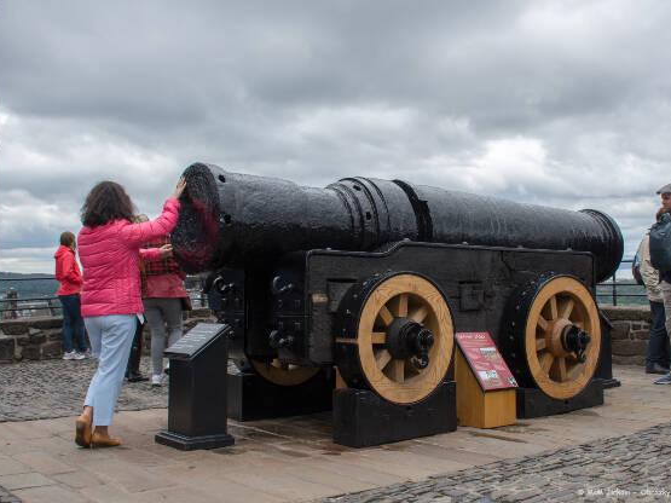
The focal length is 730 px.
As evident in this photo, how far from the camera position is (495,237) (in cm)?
601

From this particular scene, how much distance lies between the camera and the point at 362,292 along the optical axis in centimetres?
470

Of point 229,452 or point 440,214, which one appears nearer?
point 229,452

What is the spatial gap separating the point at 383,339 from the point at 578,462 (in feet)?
4.58

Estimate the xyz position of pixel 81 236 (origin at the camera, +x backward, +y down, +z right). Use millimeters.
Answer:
(-4604, -95, -1600)

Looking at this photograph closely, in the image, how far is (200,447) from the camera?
4526mm

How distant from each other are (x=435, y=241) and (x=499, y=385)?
3.81 feet

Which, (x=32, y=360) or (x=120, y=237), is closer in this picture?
(x=120, y=237)

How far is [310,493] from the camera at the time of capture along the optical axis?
3.52 metres

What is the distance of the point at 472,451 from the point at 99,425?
2306mm

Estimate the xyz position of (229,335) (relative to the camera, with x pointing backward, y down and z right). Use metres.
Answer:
(-5.07, 0.58, -0.74)

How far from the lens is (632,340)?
30.8ft

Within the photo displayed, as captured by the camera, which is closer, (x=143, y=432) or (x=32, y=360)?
(x=143, y=432)

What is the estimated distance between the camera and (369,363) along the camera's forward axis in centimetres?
464

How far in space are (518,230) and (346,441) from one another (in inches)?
101

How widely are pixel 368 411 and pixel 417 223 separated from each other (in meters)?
1.60

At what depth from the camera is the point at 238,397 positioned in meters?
5.64

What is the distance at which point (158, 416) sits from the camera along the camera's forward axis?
18.9 ft

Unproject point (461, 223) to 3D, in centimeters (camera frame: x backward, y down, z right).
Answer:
(-578, -22, 99)

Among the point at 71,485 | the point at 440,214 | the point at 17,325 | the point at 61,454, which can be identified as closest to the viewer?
the point at 71,485

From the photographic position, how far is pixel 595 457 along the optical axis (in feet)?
13.9

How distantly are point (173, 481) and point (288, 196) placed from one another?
6.40ft

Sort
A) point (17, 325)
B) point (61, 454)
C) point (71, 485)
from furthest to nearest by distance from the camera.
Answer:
point (17, 325) → point (61, 454) → point (71, 485)
